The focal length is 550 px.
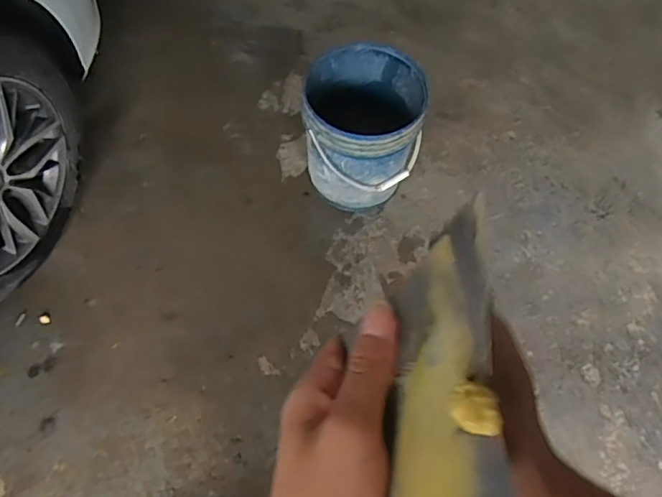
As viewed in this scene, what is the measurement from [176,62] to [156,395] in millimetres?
1061

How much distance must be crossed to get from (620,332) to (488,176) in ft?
1.84

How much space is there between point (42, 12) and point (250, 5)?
2.661 ft

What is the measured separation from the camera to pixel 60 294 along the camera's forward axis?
4.440 ft

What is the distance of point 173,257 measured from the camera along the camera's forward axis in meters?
1.39

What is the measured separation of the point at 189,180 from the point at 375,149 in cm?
55.4

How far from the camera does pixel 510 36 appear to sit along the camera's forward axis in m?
1.77

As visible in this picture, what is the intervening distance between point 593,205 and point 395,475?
1.48 m

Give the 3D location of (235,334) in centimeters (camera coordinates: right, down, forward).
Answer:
(-23.0, 20.6, 132.7)

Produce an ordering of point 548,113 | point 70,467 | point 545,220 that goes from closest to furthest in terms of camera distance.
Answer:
point 70,467 < point 545,220 < point 548,113

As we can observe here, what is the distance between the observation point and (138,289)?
1360 millimetres

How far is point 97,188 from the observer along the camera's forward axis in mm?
1503

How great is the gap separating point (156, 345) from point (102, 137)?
681 millimetres

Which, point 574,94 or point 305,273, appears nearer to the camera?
point 305,273

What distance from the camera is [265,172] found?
1.63m

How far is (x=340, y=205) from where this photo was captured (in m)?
1.48

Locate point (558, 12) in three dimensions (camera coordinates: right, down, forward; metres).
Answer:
(0.731, -0.758, 1.778)

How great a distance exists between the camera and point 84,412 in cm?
120.7

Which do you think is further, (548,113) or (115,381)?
(548,113)

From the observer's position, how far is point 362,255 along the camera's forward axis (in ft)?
4.72

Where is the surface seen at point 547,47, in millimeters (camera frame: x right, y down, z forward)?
(691, -641, 1765)

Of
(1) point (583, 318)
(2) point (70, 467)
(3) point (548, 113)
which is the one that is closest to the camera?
(2) point (70, 467)

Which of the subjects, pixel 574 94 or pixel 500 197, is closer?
pixel 500 197
